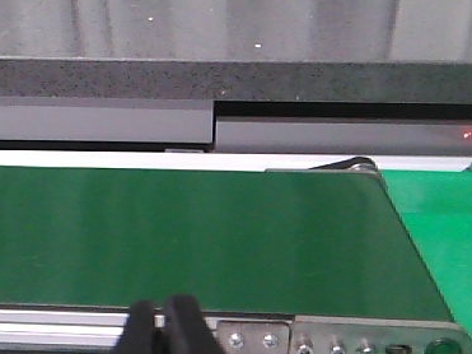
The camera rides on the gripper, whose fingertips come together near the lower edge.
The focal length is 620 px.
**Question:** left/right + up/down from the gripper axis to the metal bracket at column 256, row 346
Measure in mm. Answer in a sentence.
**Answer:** Shift 43 mm right and 109 mm down.

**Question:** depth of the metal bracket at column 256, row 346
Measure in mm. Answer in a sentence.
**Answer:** That's 298 mm.

